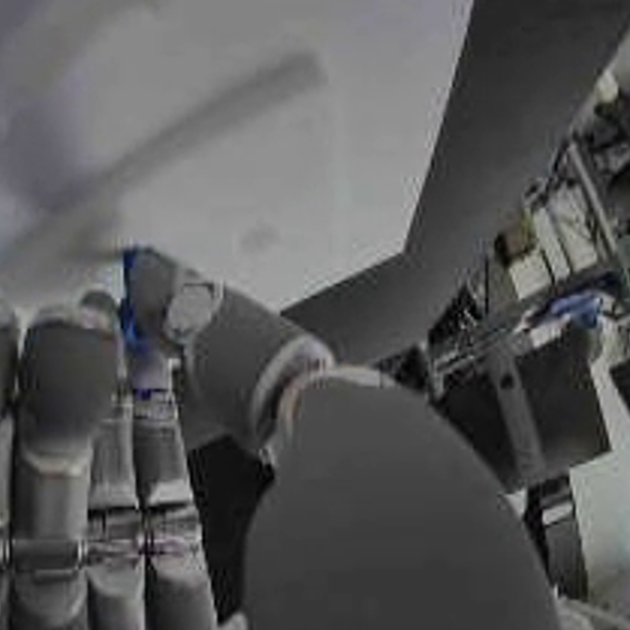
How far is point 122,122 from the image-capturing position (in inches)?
3.67

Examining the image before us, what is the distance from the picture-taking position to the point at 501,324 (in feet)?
3.602

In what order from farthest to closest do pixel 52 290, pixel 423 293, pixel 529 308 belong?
pixel 529 308, pixel 423 293, pixel 52 290

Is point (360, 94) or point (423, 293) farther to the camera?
point (423, 293)

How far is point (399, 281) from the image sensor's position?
338mm

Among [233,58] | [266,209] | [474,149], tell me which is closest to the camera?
[233,58]

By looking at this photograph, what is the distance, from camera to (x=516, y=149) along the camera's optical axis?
0.709 ft

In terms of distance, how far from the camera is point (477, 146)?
0.650 ft

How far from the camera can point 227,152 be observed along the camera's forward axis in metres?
0.122

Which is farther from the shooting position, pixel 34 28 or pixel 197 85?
pixel 197 85

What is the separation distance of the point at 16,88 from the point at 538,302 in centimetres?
124.3

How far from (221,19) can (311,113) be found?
0.150 ft

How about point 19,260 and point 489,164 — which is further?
point 489,164

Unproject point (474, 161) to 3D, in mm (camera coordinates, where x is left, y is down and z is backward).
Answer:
(-85, -67, -211)

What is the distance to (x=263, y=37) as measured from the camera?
0.317ft

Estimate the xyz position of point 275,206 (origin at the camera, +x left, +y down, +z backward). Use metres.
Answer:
(0.014, -0.034, -0.161)

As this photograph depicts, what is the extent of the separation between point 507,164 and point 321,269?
121mm

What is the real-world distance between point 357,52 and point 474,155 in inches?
4.49

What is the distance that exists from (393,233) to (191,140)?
0.155 m

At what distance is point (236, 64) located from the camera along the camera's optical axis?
99mm

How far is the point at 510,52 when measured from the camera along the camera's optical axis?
145 millimetres

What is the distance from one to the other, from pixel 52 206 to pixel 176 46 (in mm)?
50

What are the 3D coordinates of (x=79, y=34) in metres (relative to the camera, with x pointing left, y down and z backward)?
(0.044, -0.049, -0.070)
